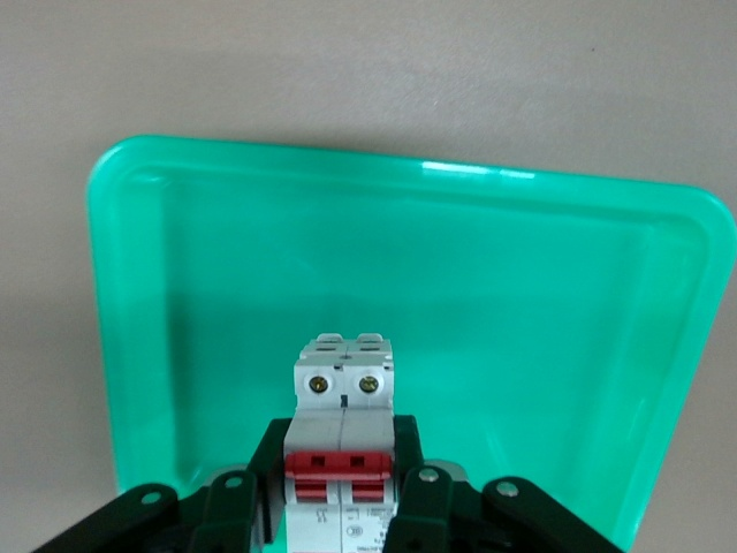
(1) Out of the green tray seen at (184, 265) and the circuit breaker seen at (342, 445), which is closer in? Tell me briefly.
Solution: The circuit breaker.
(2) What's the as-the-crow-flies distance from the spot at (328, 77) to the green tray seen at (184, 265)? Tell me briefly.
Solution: About 0.135 m apart.
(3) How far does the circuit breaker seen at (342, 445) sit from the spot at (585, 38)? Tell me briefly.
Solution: Around 0.227 m, point to point.
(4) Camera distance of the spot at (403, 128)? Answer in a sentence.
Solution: That's 0.238 m.
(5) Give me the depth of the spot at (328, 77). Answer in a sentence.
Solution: The depth is 0.231 m.
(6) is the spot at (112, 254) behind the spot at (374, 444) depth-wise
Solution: Yep.
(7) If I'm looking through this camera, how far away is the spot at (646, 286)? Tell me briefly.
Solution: Roughly 0.256 m from the viewpoint.
